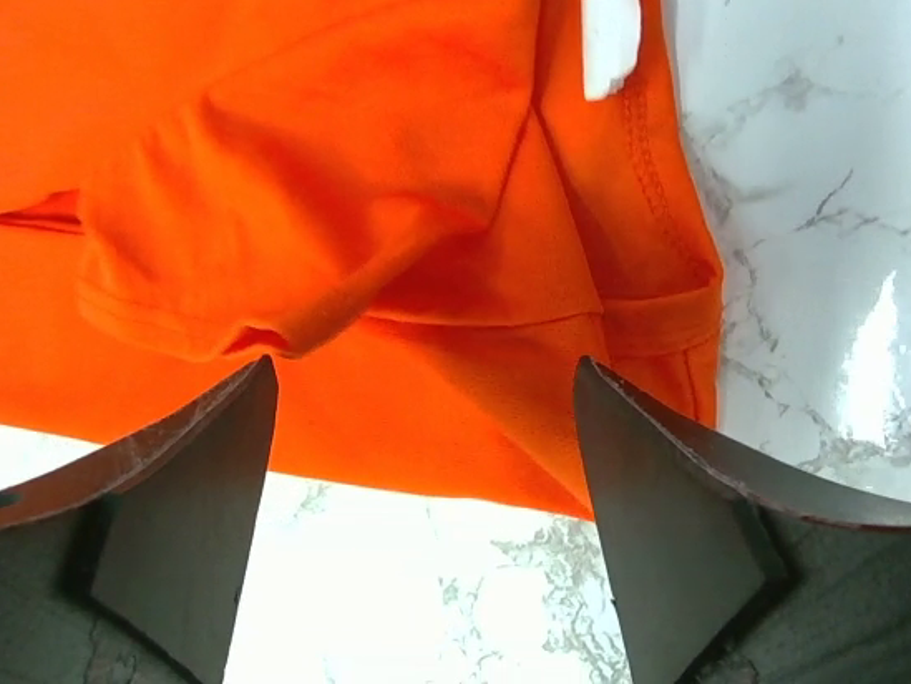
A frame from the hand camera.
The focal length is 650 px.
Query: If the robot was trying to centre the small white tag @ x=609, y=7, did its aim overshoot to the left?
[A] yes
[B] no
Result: A
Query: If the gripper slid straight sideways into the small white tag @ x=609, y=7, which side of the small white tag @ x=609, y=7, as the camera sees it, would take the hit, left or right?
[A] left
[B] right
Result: A
